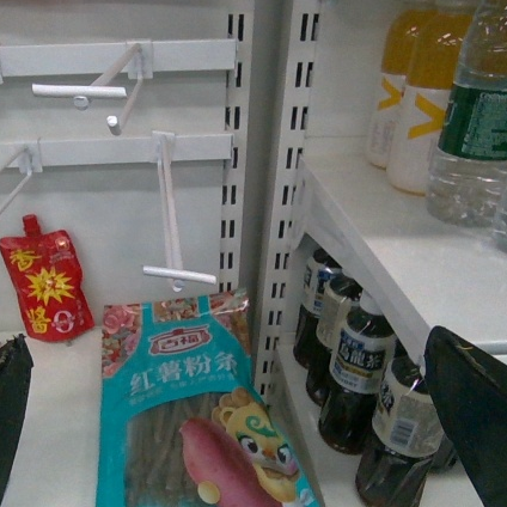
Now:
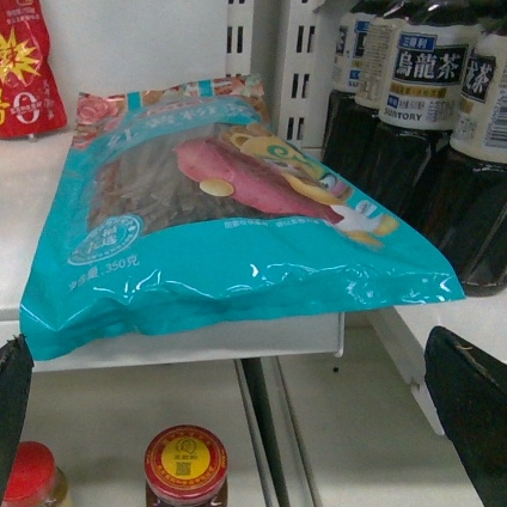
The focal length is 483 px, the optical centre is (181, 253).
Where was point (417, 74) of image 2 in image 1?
[353, 361]
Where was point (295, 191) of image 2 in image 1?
[261, 487]
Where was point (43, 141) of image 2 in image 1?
[77, 343]
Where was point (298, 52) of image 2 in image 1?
[276, 267]
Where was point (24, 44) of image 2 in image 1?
[62, 275]
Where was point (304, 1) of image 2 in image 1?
[280, 236]
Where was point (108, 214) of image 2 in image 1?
[138, 497]
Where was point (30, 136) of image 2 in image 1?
[66, 340]
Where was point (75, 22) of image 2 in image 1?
[102, 257]
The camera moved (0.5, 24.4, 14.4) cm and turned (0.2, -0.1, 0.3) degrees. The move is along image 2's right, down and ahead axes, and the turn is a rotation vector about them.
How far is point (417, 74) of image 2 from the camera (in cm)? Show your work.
Match in image 1: (353, 361)
Lens distortion: small
Corrected for the turn = (353, 361) rotated by (-0.2, 0.1, -0.3) degrees = (355, 362)
Disparity in y = 362 − 74 = 288 px
Pixels from centre = 362 − 253 = 109 px
Depth = (focal length × move down − pixels from centre × move ahead) / disparity = (483 × 24.4 − 109 × 14.4) / 288 = (11785.2 − 1569.6) / 288 = 10215.6 / 288 = 35.5 cm
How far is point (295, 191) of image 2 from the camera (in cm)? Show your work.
Match in image 1: (261, 487)
Lens distortion: small
Corrected for the turn = (261, 487) rotated by (-0.2, 0.1, -0.3) degrees = (263, 489)
Disparity in y = 489 − 191 = 298 px
Pixels from centre = 489 − 253 = 236 px
Depth = (focal length × move down − pixels from centre × move ahead) / disparity = (483 × 24.4 − 236 × 14.4) / 298 = (11785.2 − 3398.4) / 298 = 8386.8 / 298 = 28.1 cm
